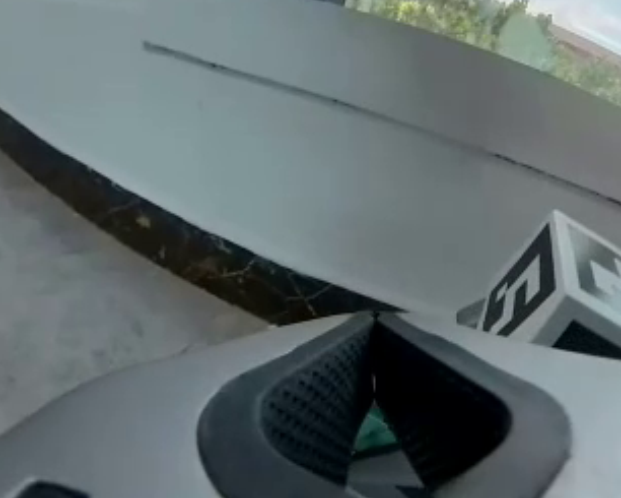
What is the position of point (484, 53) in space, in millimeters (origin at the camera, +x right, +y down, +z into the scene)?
(156, -173, 209)

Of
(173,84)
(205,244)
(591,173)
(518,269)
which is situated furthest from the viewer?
(205,244)

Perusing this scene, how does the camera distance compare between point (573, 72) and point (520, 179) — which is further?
point (573, 72)

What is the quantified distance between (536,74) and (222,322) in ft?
1.517

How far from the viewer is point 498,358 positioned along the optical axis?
0.071m

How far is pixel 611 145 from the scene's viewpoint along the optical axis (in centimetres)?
20.0

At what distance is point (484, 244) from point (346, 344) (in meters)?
0.261

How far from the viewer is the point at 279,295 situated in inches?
16.12

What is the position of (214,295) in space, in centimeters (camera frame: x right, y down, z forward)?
(-13.7, 6.8, 45.1)

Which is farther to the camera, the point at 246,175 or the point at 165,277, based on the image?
the point at 165,277

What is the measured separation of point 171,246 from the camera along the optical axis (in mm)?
441

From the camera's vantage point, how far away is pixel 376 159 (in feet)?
0.952

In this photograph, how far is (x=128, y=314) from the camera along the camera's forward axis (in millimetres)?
385

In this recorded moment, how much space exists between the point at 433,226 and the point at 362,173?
93 mm

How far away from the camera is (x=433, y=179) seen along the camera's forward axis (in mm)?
280

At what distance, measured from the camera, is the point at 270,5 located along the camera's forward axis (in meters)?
0.252

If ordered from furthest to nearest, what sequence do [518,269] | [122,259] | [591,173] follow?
[122,259] > [591,173] > [518,269]

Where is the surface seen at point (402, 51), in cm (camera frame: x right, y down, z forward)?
(8.2, -18.1, 23.3)

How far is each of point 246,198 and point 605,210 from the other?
0.404m

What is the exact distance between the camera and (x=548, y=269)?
9.4 centimetres

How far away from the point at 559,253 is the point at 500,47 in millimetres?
638

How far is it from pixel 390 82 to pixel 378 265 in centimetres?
19.9
